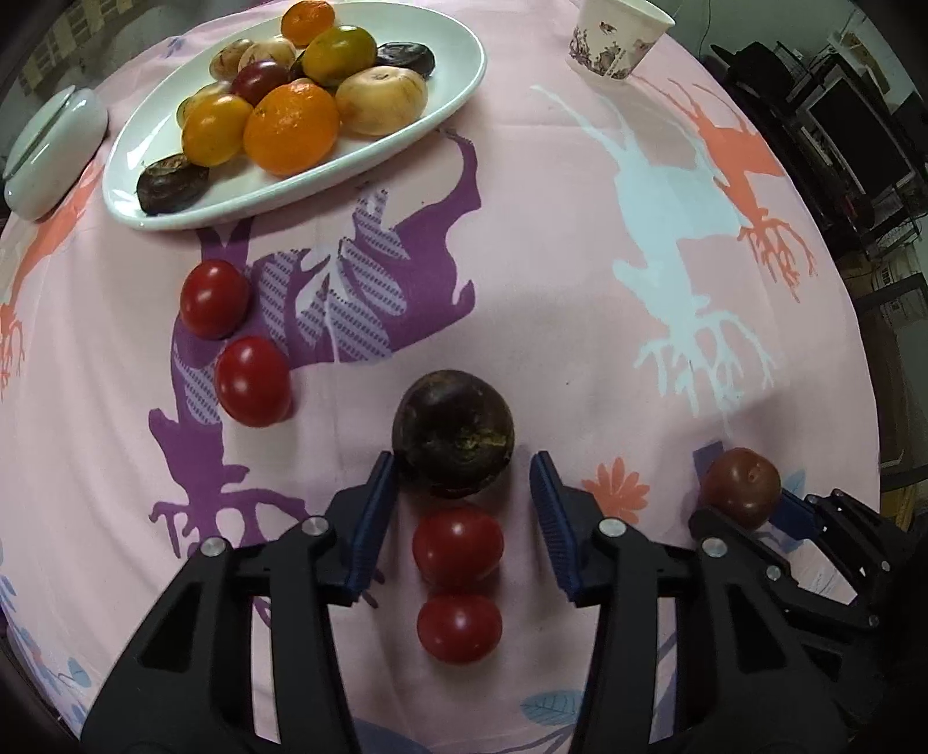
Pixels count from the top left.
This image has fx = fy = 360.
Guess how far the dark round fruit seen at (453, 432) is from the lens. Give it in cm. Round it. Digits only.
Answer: 11
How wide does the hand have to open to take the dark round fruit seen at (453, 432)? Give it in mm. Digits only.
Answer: 41
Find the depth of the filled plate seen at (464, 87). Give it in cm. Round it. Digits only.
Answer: 14
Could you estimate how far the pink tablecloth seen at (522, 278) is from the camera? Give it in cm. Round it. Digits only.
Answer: 15
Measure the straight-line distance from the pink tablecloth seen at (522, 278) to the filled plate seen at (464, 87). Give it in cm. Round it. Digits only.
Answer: 11
